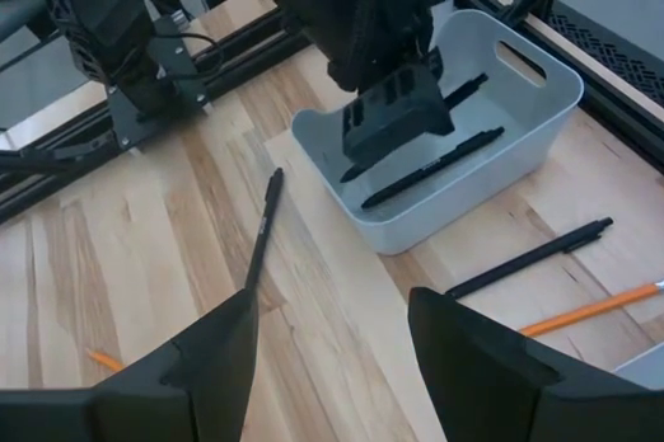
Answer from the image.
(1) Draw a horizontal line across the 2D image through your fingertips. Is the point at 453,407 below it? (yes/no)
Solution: yes
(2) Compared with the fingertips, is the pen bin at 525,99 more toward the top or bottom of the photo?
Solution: top
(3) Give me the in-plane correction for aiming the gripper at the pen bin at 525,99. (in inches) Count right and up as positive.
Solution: +7.4, +1.5
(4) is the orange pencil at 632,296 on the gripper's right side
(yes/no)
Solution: yes
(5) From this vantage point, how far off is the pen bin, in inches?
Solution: 13.8
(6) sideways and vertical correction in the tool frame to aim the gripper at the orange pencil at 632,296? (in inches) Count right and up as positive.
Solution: +9.1, -3.6
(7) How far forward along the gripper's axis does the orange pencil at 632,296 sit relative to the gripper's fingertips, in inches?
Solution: 6.3
